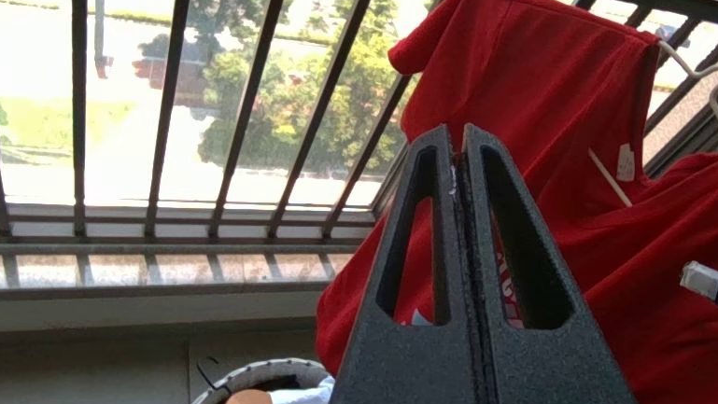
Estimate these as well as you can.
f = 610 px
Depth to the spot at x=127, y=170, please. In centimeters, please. In camera coordinates, the spot at x=127, y=170 has a depth of 121.9 centimeters.
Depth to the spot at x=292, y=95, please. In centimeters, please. In camera coordinates, the spot at x=292, y=95 has a depth of 114.2 centimeters.
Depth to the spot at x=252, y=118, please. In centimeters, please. In camera coordinates, the spot at x=252, y=118 has a depth of 116.5 centimeters.
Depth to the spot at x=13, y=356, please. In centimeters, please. In camera coordinates, the spot at x=13, y=356 has a depth of 133.4 centimeters.
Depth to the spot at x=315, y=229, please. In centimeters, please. In camera coordinates, the spot at x=315, y=229 has a depth of 143.6 centimeters.
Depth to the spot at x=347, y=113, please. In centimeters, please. In camera coordinates, the spot at x=347, y=113 has a depth of 120.4 centimeters.
